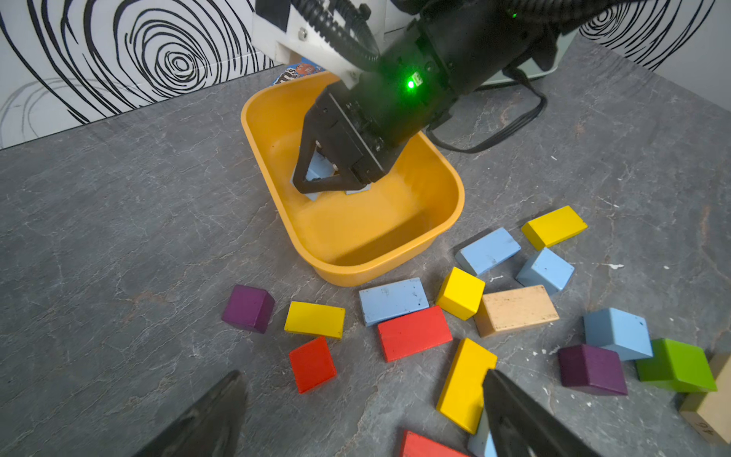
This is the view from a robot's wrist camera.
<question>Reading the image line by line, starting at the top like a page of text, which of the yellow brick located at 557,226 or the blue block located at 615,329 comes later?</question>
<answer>the blue block</answer>
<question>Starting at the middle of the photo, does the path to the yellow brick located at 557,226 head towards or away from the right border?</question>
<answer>towards</answer>
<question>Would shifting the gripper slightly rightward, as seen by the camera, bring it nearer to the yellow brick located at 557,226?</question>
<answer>yes</answer>
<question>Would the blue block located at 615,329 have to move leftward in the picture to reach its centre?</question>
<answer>yes</answer>
